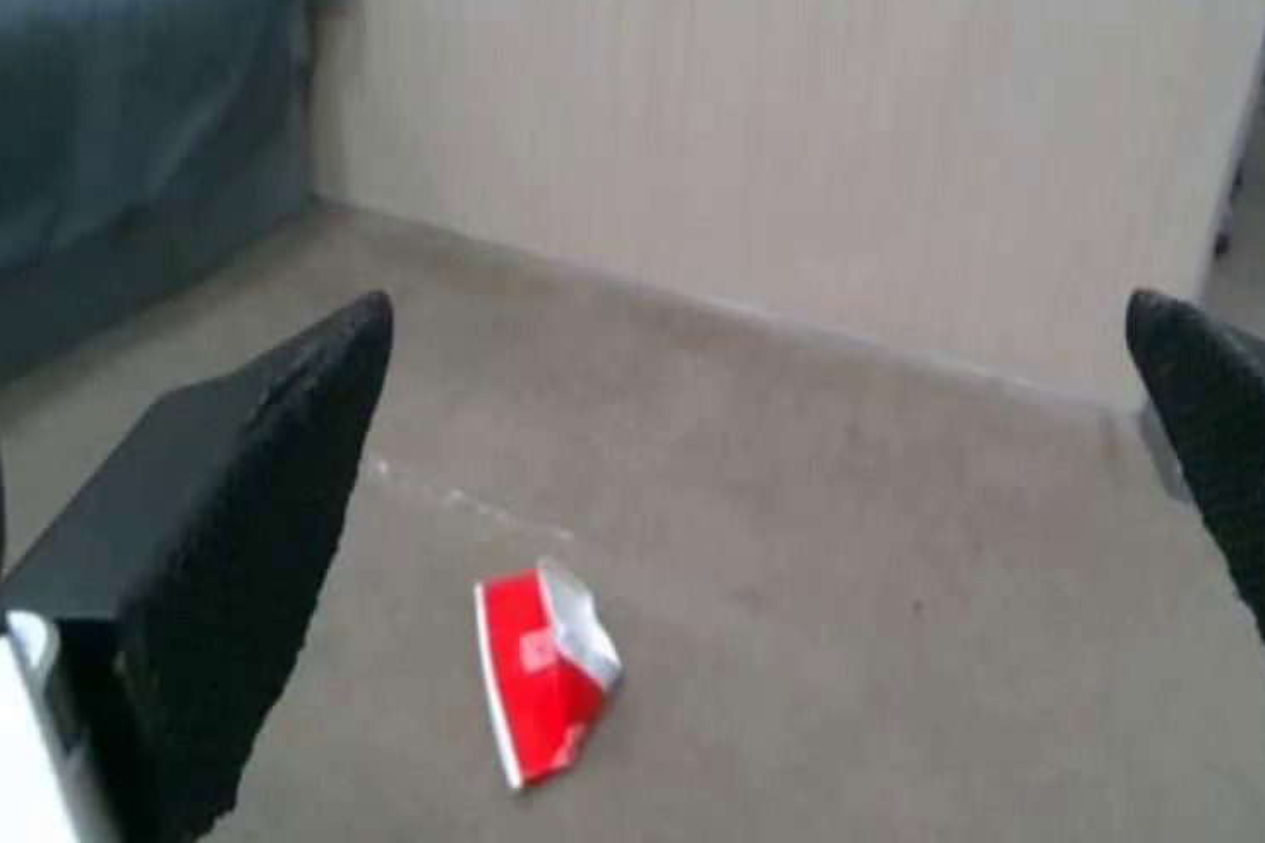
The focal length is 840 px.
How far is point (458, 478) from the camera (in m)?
0.84
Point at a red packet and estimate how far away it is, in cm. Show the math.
Position in the image: (544, 669)
Edges: (485, 688), (618, 654)
Size in the image = sqrt((618 - 485)^2 + (688 - 654)^2) = 137 px
True size: about 10.3 cm
Depth = focal length * true size / size in the image = 840 * 10.3 / 137 = 63.2 cm
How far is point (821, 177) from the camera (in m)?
1.08
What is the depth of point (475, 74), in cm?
116.4
